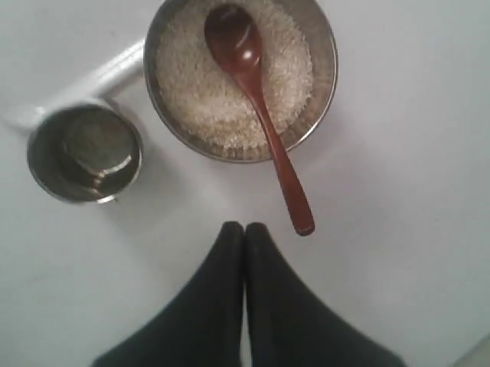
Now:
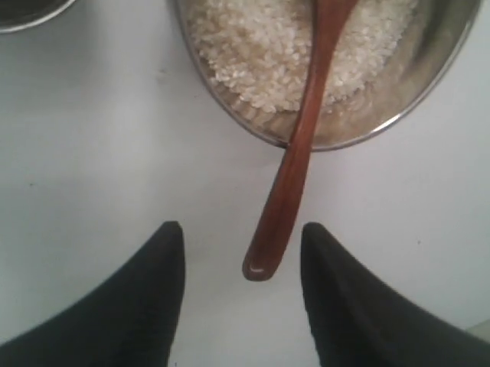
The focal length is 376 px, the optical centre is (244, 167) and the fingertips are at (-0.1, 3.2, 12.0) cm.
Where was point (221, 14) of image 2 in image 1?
[205, 122]
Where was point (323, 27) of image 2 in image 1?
[250, 94]
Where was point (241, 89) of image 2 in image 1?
[241, 144]
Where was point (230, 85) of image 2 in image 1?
[234, 146]
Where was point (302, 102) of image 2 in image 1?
[265, 132]
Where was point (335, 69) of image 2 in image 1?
[283, 100]
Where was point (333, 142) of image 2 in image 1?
[306, 133]
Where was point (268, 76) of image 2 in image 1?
[249, 130]
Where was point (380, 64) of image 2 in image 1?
[310, 78]
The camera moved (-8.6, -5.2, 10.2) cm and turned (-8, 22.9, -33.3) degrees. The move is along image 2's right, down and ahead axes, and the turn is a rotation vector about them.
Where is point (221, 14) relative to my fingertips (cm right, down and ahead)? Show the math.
In image 1: (205, 122)
Lens distortion: small
Without the rotation = (205, 122) rotated by (8, -22.9, 33.3) degrees = (97, -2)
Disparity in x = 97 − 221 = -124 px
Pixels from centre = 97 − 244 = -147 px
Depth = (focal length × move right − pixels from centre × move ahead) / disparity = (376 × (-8.6) − (-147) × 10.2) / (-124) = (-3233.6 − (-1499.4)) / (-124) = -1734.2 / (-124) = 14.0 cm
Right of the camera = (x − centre x) × depth / focal length = (221 − 244) × 14.0 / 376 = -0.9 cm
Down from the camera = (y − centre y) × depth / focal length = (14 − 167) × 14.0 / 376 = -5.7 cm
Offset = (right, down, depth) − fingertips = (-0.9, -5.7, 14.0) − (-0.1, 3.2, 12.0) = (-0.8, -8.9, 2.0) cm
Would closing now pinch that exact spot? no
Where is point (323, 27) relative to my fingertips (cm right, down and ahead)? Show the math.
In image 1: (250, 94)
Lens distortion: small
Without the rotation = (250, 94) rotated by (8, -22.9, 33.3) degrees = (159, 6)
Disparity in x = 159 − 323 = -164 px
Pixels from centre = 159 − 244 = -85 px
Depth = (focal length × move right − pixels from centre × move ahead) / disparity = (376 × (-8.6) − (-85) × 10.2) / (-164) = (-3233.6 − (-867)) / (-164) = -2366.6 / (-164) = 14.4 cm
Right of the camera = (x − centre x) × depth / focal length = (323 − 244) × 14.4 / 376 = 3.0 cm
Down from the camera = (y − centre y) × depth / focal length = (27 − 167) × 14.4 / 376 = -5.4 cm
Offset = (right, down, depth) − fingertips = (3.0, -5.4, 14.4) − (-0.1, 3.2, 12.0) = (3.1, -8.6, 2.4) cm
Would closing now pinch that exact spot? no
